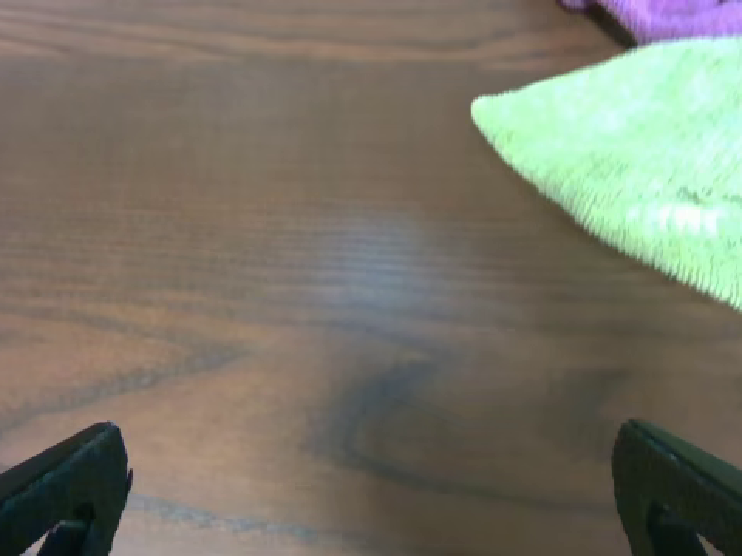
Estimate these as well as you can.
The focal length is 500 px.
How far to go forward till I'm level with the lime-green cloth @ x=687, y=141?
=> 15.2 centimeters
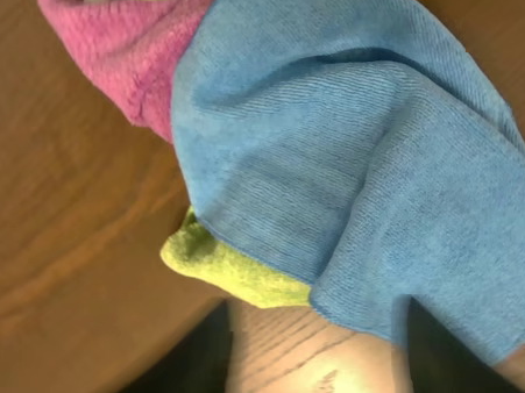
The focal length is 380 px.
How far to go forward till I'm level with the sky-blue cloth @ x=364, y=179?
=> 13.2 centimeters
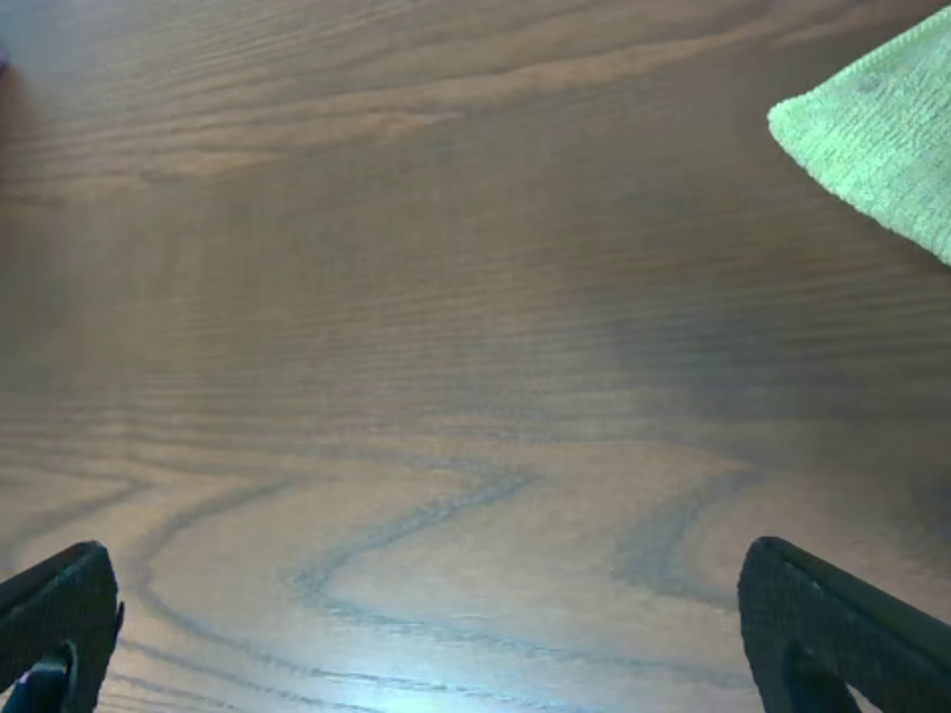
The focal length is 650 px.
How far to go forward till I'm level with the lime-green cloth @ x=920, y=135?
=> 16.3 centimeters
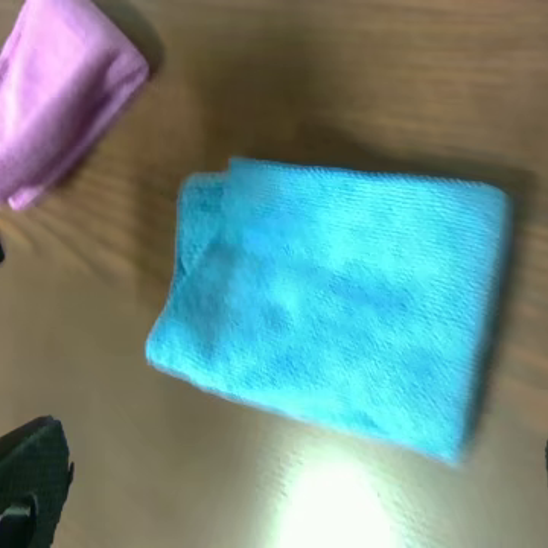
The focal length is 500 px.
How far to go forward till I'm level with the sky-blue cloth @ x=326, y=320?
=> 11.1 centimeters
